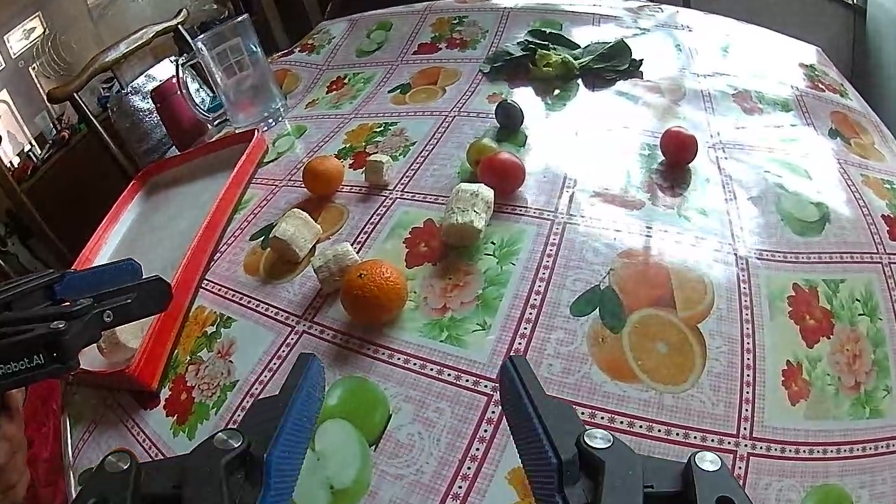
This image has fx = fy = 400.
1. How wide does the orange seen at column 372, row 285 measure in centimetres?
3.5
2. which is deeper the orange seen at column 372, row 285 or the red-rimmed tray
red-rimmed tray
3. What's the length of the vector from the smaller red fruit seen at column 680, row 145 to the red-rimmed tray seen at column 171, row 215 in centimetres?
48.2
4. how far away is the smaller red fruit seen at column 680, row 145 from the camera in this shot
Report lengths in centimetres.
23.1
